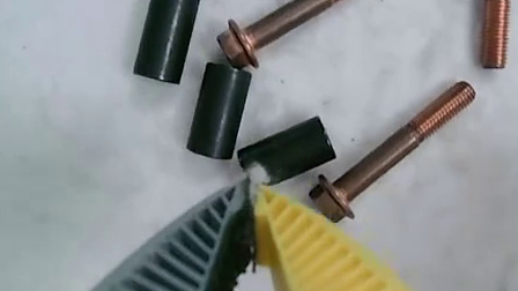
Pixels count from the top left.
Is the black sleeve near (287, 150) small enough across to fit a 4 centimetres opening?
yes

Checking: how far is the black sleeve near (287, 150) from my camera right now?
175 millimetres

